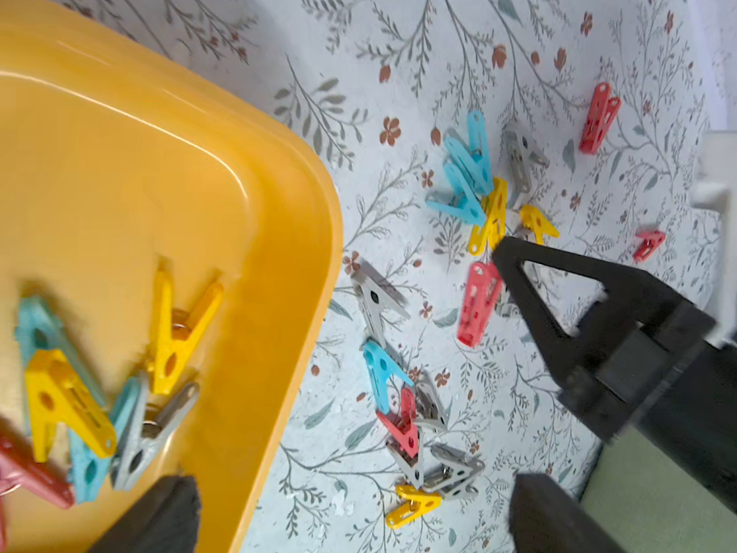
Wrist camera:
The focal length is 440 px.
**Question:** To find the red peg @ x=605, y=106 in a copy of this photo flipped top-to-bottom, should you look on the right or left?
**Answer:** Right

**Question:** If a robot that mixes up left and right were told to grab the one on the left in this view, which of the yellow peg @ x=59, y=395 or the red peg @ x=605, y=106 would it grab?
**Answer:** The red peg

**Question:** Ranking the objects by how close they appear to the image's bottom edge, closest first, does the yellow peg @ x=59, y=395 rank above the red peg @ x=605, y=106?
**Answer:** Yes

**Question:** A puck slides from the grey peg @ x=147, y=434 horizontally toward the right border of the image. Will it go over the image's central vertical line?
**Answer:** Yes

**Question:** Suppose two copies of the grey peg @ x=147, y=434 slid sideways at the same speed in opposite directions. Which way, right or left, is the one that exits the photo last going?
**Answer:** Right

